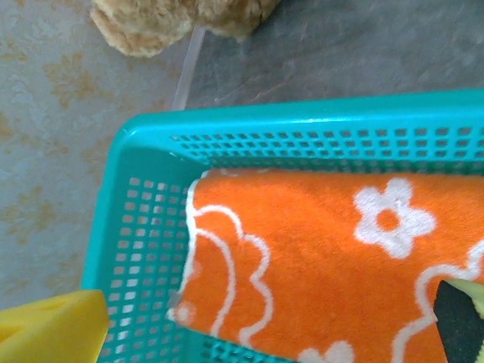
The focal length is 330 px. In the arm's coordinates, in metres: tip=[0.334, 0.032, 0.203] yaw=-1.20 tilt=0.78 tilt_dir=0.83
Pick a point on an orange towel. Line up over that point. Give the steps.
Orange towel: at (336, 259)
Spot straight below the gripper: (358, 270)
Offset right in the image ≈ -0.013 m
Offset up in the image ≈ 0.007 m
Image right, in the arm's axes = (cos(yaw), sin(yaw)) = (cos(-1.20), sin(-1.20)) = (0.362, -0.932)
Image up, in the arm's axes = (-sin(yaw), cos(yaw)) = (0.932, 0.362)
Move = offset right * image right + offset up * image up = -0.013 * (0.362, -0.932) + 0.007 * (0.932, 0.362) = (0.002, 0.015) m
Goal = tip + move = (0.334, 0.032) + (0.002, 0.015) = (0.336, 0.047) m
Distance to move = sqrt(0.002^2 + 0.015^2) = 0.015 m
Lined up to begin with (within 0.02 m)? 0.015 < 0.02, so yes
